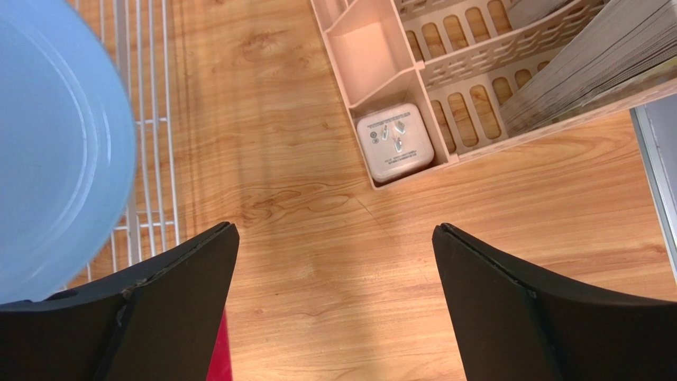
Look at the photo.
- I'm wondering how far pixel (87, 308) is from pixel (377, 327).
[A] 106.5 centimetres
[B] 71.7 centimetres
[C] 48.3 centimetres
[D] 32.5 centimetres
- D
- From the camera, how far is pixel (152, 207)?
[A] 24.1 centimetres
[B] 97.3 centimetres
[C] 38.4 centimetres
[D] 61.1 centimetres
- C
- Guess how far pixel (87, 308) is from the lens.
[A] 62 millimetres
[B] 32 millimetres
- A
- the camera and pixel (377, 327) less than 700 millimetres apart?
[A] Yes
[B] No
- A
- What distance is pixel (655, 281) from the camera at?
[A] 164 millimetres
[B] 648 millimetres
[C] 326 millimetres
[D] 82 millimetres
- C
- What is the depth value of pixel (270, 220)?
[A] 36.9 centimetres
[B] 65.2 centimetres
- A
